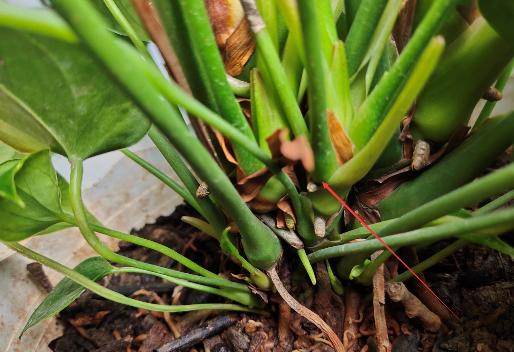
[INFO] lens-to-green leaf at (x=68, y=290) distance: 26.1 centimeters
